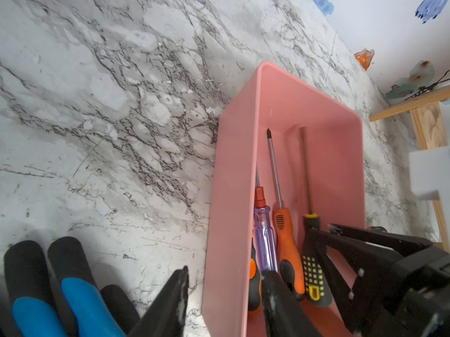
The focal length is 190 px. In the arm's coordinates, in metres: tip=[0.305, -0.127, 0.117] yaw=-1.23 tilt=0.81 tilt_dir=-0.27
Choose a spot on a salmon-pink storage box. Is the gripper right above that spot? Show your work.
Salmon-pink storage box: at (277, 103)
Where the gripper would land: (169, 243)
Error right in the image ≈ 0.086 m
Error up in the image ≈ 0.131 m
Image right, in the arm's axes = (cos(yaw), sin(yaw)) = (cos(-1.23), sin(-1.23)) = (0.334, -0.942)
Image up, in the arm's axes = (-sin(yaw), cos(yaw)) = (0.942, 0.334)
Move = error right × image right + error up × image up = 0.086 × (0.334, -0.942) + 0.131 × (0.942, 0.334) = (0.152, -0.037) m
Target = tip + move = (0.305, -0.127) + (0.152, -0.037) = (0.457, -0.164) m
Length of the move = √(0.152² + (-0.037)²) = 0.156 m
Lined up (within 0.02 m)? 0.156 ≥ 0.02, so no
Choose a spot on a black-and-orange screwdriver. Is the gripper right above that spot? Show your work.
Black-and-orange screwdriver: at (290, 264)
Where the gripper would land: (169, 243)
Error right in the image ≈ 0.108 m
Error up in the image ≈ -0.021 m
Image right, in the arm's axes = (cos(yaw), sin(yaw)) = (cos(-1.23), sin(-1.23)) = (0.334, -0.942)
Image up, in the arm's axes = (-sin(yaw), cos(yaw)) = (0.942, 0.334)
Move = error right × image right + error up × image up = 0.108 × (0.334, -0.942) + (-0.021) × (0.942, 0.334) = (0.016, -0.109) m
Target = tip + move = (0.305, -0.127) + (0.016, -0.109) = (0.321, -0.236) m
Length of the move = √(0.016² + (-0.109)²) = 0.110 m
Lined up (within 0.02 m)? 0.110 ≥ 0.02, so no
